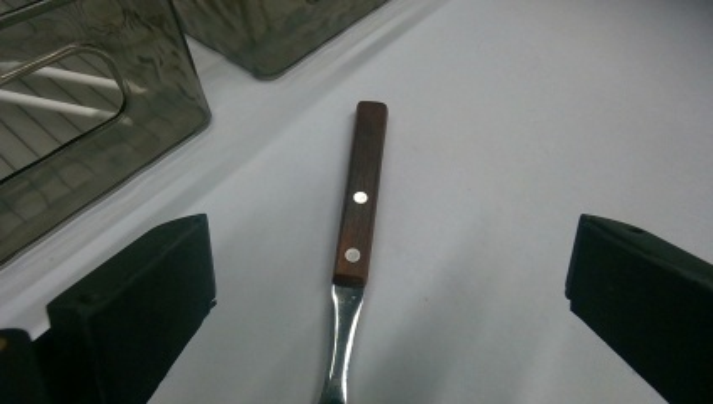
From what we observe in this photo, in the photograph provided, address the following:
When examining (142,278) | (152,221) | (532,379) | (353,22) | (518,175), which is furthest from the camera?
(353,22)

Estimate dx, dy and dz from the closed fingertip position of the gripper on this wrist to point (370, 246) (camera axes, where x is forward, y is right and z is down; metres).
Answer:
(0.033, -0.004, 0.010)

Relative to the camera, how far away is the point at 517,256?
157 millimetres

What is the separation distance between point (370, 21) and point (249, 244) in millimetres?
176

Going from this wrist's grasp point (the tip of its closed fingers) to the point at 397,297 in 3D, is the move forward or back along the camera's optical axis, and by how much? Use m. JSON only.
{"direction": "forward", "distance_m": 0.031}

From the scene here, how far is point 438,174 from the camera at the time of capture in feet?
0.586

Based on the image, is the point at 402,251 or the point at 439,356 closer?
the point at 439,356

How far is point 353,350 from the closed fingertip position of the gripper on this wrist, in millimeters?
52

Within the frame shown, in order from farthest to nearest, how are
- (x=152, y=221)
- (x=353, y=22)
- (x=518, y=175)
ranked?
(x=353, y=22) → (x=518, y=175) → (x=152, y=221)

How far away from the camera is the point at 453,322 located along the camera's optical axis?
0.462 ft

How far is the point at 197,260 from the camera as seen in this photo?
0.265ft

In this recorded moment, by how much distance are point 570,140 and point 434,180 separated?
84 millimetres

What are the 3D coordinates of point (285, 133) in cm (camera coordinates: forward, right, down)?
(18.8, -3.7, -3.5)

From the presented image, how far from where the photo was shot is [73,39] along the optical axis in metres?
0.117

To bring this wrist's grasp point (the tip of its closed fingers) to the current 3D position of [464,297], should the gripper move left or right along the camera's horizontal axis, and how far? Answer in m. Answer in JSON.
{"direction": "right", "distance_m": 0.034}

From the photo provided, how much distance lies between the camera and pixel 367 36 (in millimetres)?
236

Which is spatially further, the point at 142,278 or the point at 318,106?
the point at 318,106

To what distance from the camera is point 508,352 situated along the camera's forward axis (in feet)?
0.445

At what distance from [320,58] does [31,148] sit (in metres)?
0.148

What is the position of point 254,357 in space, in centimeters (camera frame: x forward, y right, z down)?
(13.0, -3.6, 5.6)

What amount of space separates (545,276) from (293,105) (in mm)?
149

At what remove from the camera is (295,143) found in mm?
184

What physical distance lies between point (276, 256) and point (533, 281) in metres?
0.107

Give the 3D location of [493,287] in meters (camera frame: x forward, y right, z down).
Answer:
(0.149, 0.056, 0.035)

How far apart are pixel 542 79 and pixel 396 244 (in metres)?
0.149

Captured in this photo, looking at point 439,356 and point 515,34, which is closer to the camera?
point 439,356

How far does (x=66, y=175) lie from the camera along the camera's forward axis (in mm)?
141
